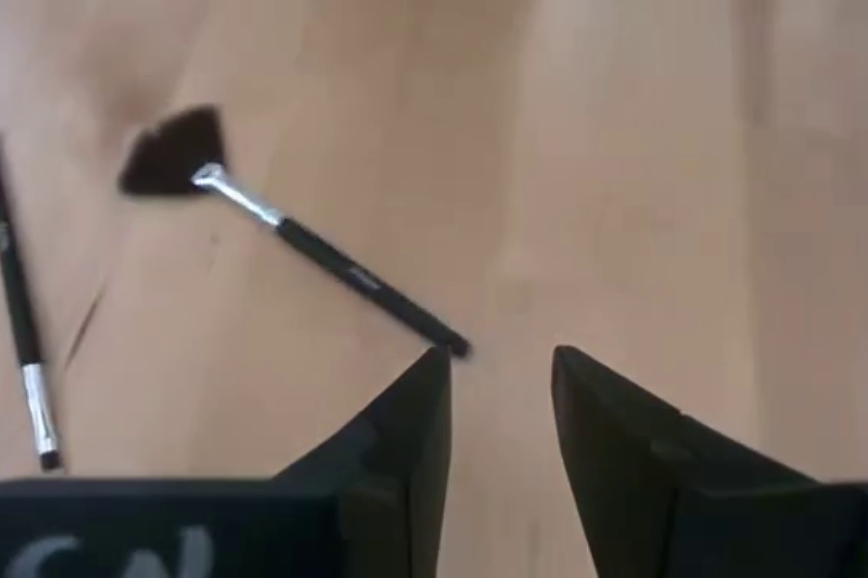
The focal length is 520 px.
Suppose a camera move to centre the makeup brush at column 176, row 167 is too large. Which side of centre will the makeup brush at column 176, row 167 end up on, right or left? Format: JSON

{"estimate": "right"}

Which gripper side, left or right, should face the silver ferrule at column 211, row 177 for a sideways push, as the camera sees it? Format: JSON

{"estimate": "left"}

Which way should the camera turn, right or left, for the silver ferrule at column 211, row 177 to still be visible after whatever is at the centre of the current view has left the frame? Format: JSON

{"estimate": "left"}

